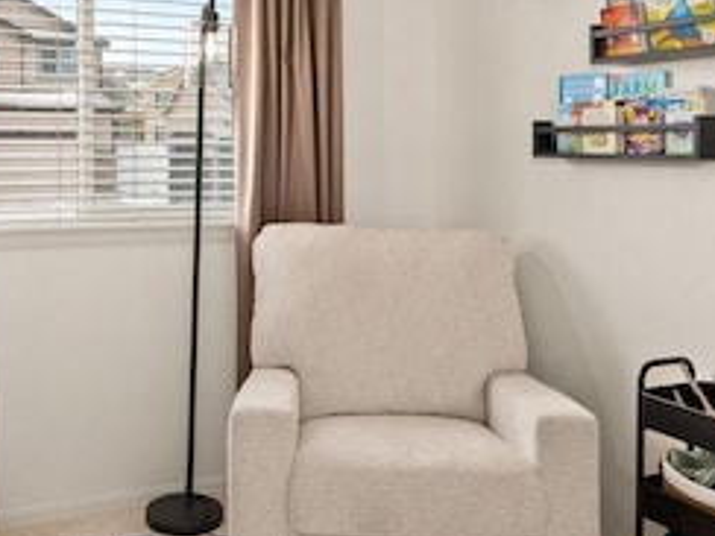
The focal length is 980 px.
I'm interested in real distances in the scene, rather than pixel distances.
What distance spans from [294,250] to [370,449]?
75cm

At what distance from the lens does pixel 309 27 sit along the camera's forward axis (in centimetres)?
325

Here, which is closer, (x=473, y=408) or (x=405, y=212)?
(x=473, y=408)

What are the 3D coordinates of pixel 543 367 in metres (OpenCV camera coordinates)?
(0.59, 0.31, 3.28)

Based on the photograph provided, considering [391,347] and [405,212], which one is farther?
[405,212]

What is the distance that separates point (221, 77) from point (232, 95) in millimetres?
74

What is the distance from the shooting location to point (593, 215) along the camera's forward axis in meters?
3.00

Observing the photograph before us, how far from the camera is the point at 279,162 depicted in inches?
127

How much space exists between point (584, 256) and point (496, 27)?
2.82 feet

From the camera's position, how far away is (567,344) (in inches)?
124

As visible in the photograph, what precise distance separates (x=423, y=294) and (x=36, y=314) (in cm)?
120

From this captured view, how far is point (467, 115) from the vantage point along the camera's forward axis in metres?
3.54

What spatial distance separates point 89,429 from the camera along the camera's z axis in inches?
124

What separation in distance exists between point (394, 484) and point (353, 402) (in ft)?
1.60

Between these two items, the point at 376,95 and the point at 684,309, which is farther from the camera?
the point at 376,95

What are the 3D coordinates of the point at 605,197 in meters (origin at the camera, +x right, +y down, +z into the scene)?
(0.72, -0.22, 2.95)

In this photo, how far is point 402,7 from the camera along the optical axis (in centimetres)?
350

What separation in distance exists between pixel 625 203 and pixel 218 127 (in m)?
1.34

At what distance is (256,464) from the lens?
239 centimetres

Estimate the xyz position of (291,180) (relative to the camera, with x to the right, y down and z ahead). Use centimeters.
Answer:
(-22, -30, 324)

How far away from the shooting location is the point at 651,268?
2.80 m
